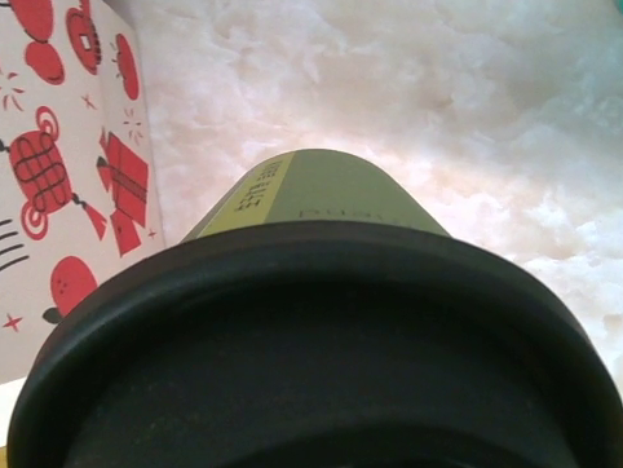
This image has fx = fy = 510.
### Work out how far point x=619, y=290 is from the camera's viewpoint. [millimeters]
roughly 299mm

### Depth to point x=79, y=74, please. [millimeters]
roughly 276mm

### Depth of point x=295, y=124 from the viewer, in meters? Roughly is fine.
roughly 0.34m

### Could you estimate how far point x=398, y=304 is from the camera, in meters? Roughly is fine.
roughly 0.06m

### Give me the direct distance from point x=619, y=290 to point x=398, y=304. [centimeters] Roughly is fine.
roughly 29cm

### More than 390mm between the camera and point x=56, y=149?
no

